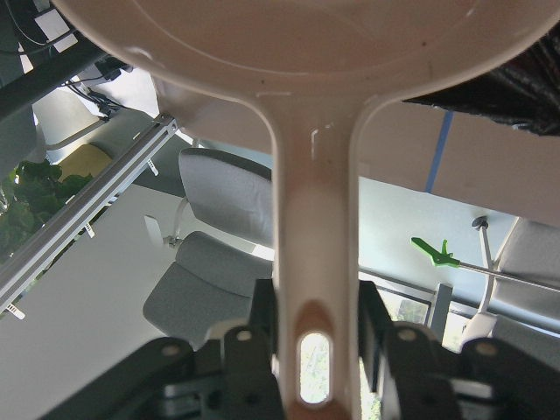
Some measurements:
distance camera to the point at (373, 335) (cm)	11
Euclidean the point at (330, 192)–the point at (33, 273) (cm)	67
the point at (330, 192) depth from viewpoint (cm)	13
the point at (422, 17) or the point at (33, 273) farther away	point at (33, 273)
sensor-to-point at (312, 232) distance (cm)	13
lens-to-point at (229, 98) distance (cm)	14
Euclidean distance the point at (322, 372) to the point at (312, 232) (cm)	5
